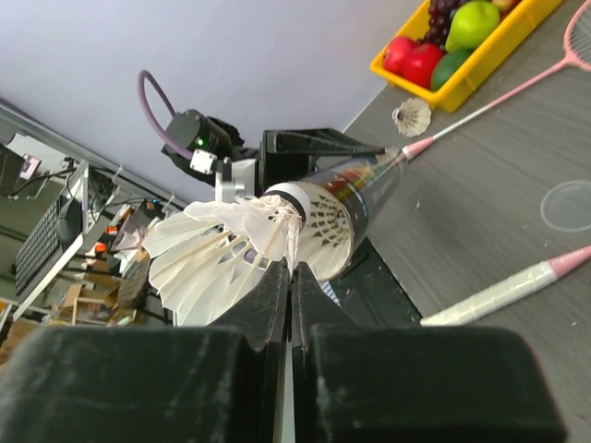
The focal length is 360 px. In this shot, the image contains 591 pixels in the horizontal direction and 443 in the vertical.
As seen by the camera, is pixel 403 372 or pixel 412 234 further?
pixel 412 234

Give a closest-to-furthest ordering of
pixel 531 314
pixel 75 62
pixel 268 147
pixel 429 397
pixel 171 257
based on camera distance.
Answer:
pixel 429 397, pixel 171 257, pixel 268 147, pixel 531 314, pixel 75 62

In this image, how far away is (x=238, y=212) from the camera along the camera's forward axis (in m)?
0.151

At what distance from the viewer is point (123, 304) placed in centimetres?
183.6

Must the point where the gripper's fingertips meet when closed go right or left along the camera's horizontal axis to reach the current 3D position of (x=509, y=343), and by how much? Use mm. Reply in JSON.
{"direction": "right", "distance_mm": 23}

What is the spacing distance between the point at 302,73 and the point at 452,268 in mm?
548

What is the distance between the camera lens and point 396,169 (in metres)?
0.401

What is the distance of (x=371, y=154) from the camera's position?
380 millimetres

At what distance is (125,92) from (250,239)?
2.403 feet

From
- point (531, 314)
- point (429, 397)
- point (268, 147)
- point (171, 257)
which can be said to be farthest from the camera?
point (531, 314)

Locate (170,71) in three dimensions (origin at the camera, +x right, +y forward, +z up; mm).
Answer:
(-261, 740, 308)

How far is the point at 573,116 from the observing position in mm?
469

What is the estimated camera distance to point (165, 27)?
0.693 meters

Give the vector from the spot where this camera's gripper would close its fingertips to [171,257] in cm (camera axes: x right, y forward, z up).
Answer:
(-5.3, 1.0, 0.2)

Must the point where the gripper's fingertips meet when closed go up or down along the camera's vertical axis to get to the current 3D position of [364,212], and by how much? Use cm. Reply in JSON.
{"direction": "up", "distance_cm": 2.3}

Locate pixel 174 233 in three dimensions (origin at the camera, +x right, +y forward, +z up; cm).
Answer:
(-5.3, 15.7, -0.5)

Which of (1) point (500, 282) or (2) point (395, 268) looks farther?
(2) point (395, 268)

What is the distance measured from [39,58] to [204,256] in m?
0.742

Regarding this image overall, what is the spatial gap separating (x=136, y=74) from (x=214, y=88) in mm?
158

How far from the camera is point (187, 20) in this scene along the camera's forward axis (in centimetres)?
69.6

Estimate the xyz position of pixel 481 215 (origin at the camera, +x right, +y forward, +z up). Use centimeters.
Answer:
(25.7, 50.1, 0.8)

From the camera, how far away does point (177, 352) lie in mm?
33

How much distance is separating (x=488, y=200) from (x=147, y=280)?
170.3cm

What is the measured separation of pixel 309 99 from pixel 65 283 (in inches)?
168.67

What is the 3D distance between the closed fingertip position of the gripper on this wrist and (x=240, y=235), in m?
0.025

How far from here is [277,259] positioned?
0.492 ft

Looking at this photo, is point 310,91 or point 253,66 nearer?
point 253,66
